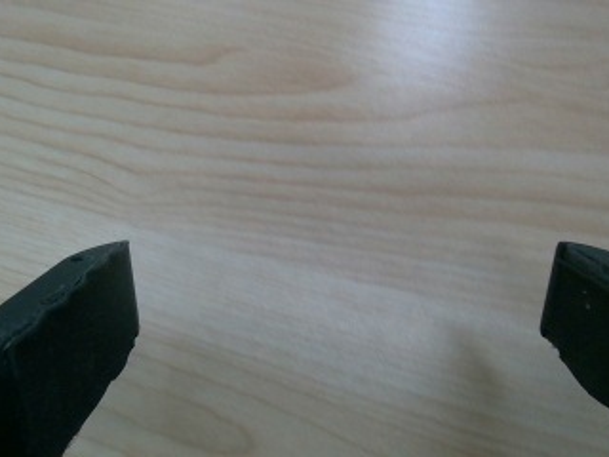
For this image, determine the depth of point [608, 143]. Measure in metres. 0.146 metres
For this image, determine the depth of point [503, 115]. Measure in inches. 6.0 inches
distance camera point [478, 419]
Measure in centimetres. 10.4 centimetres
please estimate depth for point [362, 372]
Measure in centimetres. 10.9 centimetres
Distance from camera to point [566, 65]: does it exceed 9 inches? no
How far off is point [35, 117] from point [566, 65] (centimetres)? 20.3 centimetres
